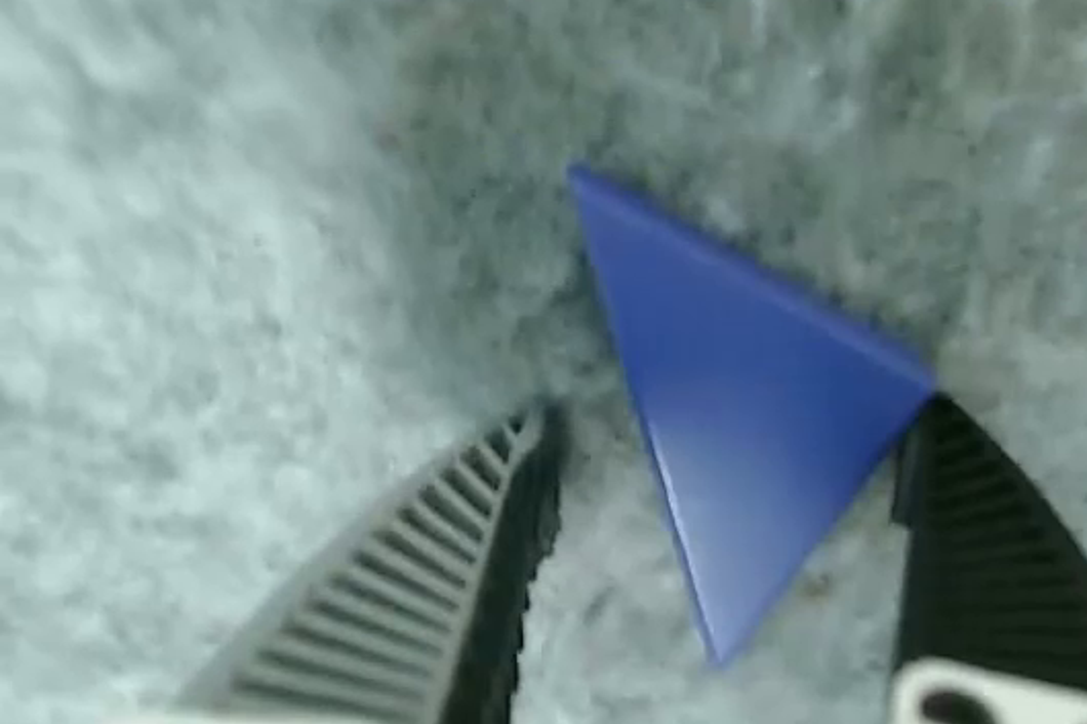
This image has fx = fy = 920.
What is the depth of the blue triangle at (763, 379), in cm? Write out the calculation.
True span ≈ 3.1 cm
Edge pixels: (641, 416), (892, 341)
Apparent span = √((892 − 641)² + (416 − 341)²) = 262 px
Distance = focal length × true span / apparent span = 920 × 3.1 / 262 = 10.9 cm
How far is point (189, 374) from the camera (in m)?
0.11
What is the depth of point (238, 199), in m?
0.11
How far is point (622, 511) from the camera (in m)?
0.12
